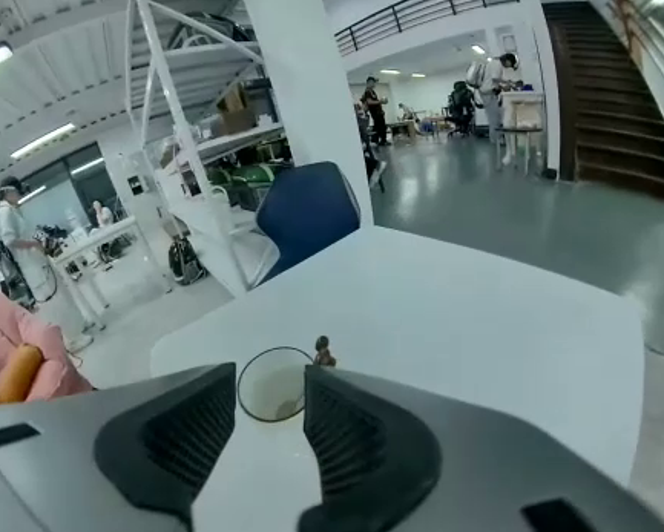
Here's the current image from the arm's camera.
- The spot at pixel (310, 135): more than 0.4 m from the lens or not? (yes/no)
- yes
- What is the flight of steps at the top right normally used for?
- It is used for walking up or down between floors.
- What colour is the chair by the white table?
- Dark blue
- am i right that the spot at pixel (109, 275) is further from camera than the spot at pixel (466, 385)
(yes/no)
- yes
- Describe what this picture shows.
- A gripper's two black jaws are around a round, cup-like object on a white table, in a large workshop-like room with a chair, shelving, stairs and several people in the background.
